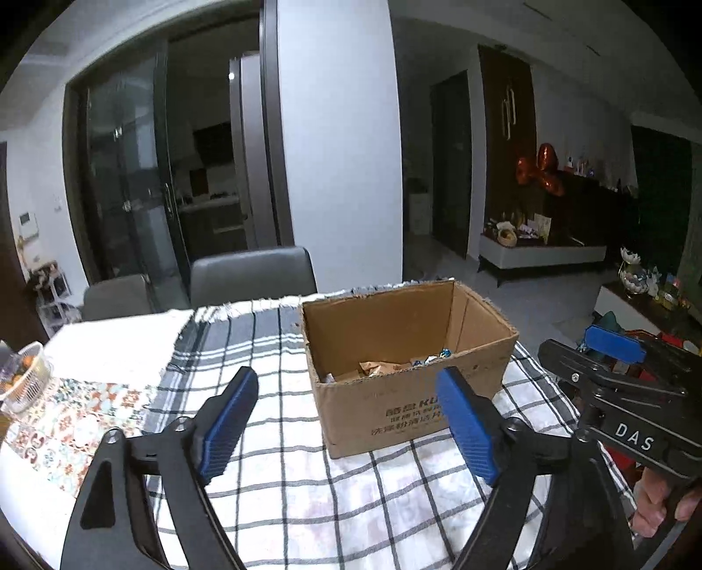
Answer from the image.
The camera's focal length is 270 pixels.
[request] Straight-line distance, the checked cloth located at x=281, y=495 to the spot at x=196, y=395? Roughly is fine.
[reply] 0.25 m.
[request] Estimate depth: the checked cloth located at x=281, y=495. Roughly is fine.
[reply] 0.25 m.
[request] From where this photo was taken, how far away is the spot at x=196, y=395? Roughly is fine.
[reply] 0.40 m.
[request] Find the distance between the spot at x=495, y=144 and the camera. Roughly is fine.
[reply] 1.91 m.
